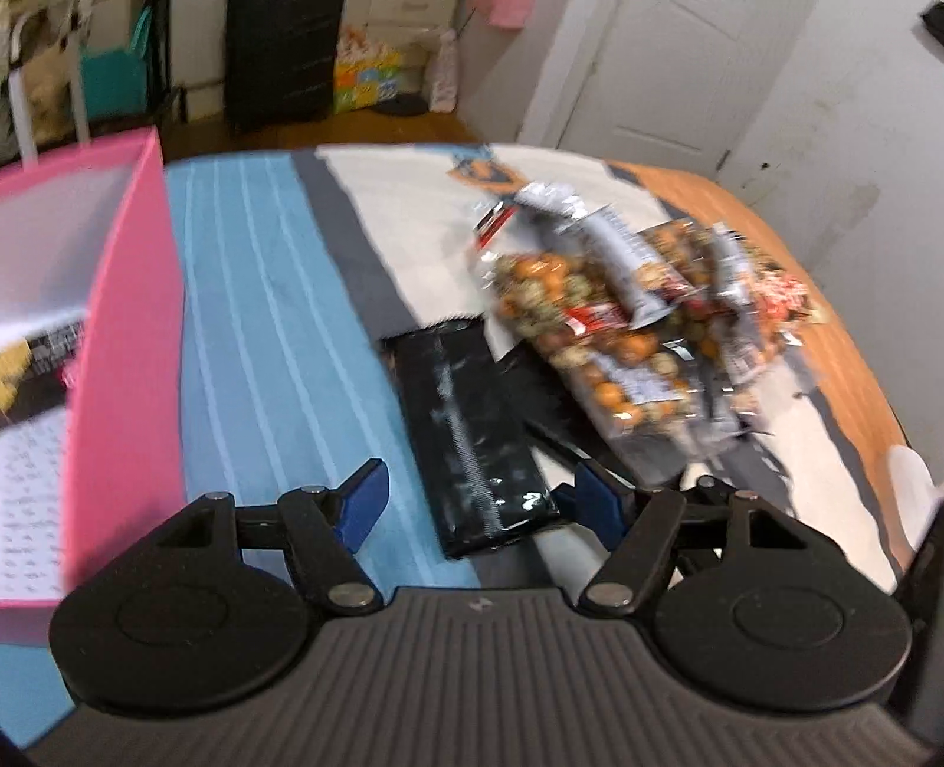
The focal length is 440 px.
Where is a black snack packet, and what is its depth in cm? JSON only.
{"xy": [472, 431], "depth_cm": 19.9}
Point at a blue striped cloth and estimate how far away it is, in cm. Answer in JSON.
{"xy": [266, 325], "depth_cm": 22.8}
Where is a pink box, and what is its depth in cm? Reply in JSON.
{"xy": [118, 307], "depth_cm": 10.3}
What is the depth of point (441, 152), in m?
0.414
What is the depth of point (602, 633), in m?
0.050
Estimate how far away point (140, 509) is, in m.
0.098
